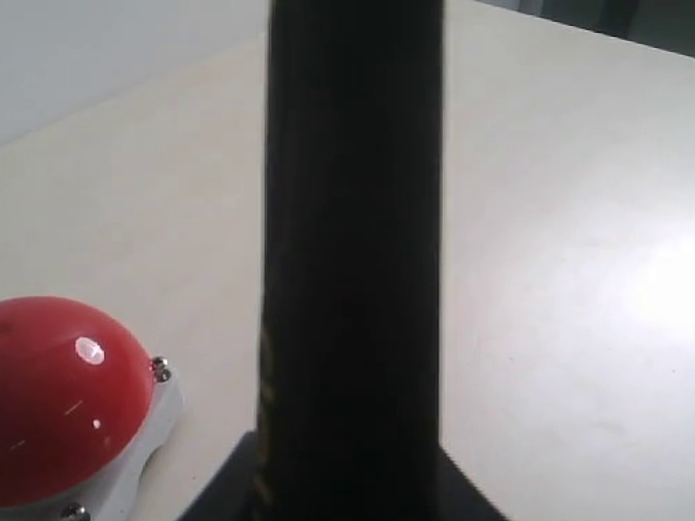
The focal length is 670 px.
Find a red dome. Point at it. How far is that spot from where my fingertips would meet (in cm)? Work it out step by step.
Where the fingertips would meet: at (338, 478), depth ~ 12.0 cm
Red dome: at (23, 396), depth ~ 22.5 cm
Forward = object depth - fingertip depth = 22.5 - 12.0 = 10.5 cm
Right of the fingertips ~ -10.3 cm
Down from the fingertips ~ 0.1 cm
Straight-line distance = sqrt(forward**2 + right**2 + down**2) = sqrt(10.5**2 + (-10.3)**2 + 0.1**2) = 14.7 cm
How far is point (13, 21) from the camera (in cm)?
46.4
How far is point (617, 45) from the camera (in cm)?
69.4
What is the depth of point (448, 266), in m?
0.41
